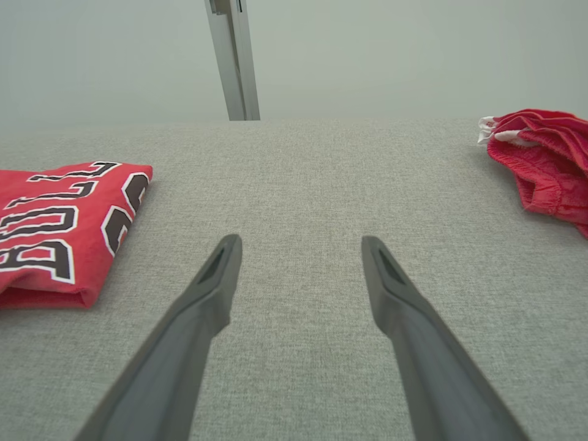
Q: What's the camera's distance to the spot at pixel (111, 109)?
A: Roughly 0.713 m
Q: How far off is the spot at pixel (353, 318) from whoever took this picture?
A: Roughly 0.173 m
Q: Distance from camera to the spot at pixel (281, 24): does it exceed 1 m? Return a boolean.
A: False
